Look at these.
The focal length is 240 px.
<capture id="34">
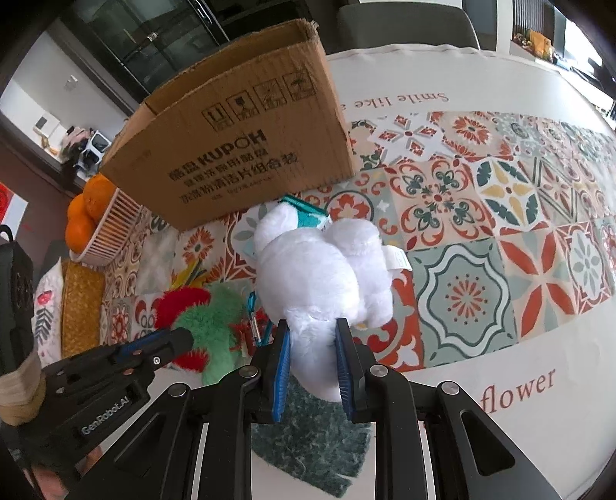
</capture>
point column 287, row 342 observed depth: 102 mm
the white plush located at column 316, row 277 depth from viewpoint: 116 mm
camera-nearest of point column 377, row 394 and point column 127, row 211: point column 377, row 394
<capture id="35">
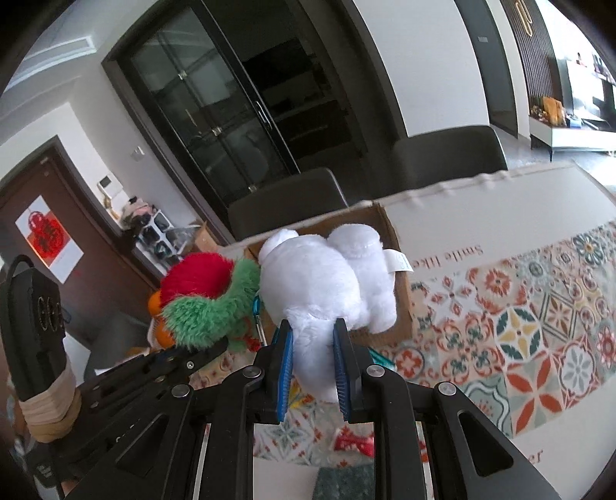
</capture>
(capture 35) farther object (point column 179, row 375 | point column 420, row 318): point column 420, row 318
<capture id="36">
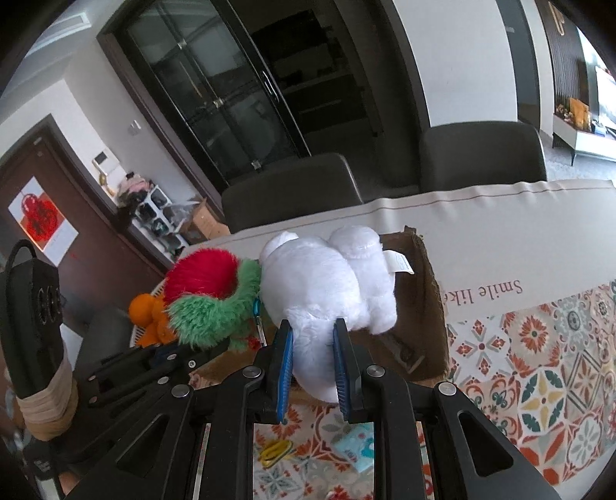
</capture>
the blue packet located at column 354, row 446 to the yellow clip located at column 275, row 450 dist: 109 mm
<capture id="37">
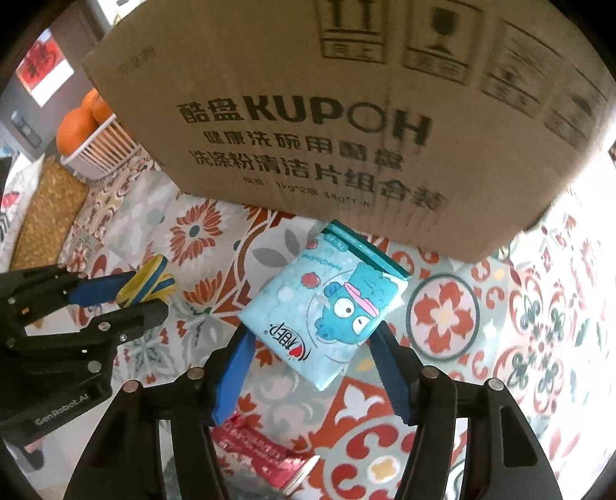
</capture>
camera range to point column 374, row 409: 111 mm
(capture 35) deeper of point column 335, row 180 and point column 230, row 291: point column 335, row 180
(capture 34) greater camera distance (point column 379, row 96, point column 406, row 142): point column 379, row 96
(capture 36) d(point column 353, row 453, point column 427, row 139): 588 mm
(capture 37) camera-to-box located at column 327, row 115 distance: 67 mm
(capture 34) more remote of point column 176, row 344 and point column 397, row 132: point column 397, row 132
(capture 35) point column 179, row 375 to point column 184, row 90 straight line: 1720 mm
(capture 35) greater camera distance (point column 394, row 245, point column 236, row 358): point column 236, row 358
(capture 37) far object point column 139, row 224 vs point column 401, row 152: point column 139, row 224
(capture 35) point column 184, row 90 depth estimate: 1069 mm
